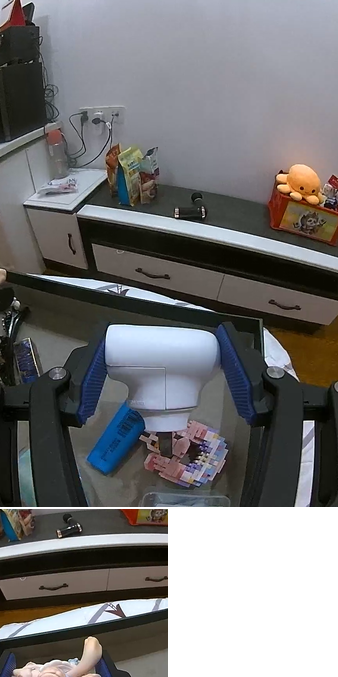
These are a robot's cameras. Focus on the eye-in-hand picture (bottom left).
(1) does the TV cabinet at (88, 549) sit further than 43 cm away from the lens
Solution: Yes
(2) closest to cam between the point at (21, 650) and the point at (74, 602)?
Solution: The point at (21, 650)
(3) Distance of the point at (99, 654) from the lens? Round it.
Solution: 11 cm
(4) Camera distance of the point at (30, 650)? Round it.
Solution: 17 cm
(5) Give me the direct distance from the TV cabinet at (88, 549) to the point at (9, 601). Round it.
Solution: 56 cm
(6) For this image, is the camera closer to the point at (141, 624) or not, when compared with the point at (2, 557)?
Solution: Yes
